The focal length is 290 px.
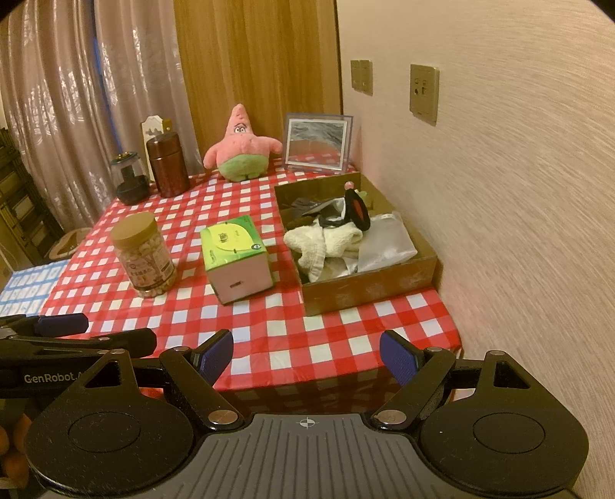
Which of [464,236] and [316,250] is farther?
[316,250]

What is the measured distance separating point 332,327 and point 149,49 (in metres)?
1.875

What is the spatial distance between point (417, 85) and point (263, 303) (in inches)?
16.86

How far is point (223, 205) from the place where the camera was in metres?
0.735

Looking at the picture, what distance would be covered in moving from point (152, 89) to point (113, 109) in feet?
1.052

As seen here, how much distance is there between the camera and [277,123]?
87.8 centimetres

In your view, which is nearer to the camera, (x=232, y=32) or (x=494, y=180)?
(x=494, y=180)

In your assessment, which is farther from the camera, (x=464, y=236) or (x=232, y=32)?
(x=232, y=32)

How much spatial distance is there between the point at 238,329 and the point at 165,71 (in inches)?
69.00

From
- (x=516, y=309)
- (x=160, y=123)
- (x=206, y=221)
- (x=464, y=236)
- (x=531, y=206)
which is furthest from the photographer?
(x=160, y=123)

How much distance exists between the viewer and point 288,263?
52.5 centimetres

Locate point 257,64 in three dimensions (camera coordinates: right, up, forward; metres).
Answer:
(-0.159, 0.632, 0.738)

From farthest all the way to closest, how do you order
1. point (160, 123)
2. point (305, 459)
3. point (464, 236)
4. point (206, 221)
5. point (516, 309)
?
point (160, 123)
point (206, 221)
point (464, 236)
point (516, 309)
point (305, 459)

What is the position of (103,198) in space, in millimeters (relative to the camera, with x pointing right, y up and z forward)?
(-1557, 503, 1745)

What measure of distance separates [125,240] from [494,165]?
1.780 feet

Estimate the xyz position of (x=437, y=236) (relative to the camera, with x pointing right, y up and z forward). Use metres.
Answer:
(0.207, 0.045, 0.426)

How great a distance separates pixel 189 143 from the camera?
1.559 m

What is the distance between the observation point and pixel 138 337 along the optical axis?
160 millimetres

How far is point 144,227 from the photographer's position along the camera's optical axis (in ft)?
1.423

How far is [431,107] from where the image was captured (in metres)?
0.348

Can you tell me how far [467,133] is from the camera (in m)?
0.290

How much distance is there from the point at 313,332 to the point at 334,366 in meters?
0.064

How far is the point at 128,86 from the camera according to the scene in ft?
4.274
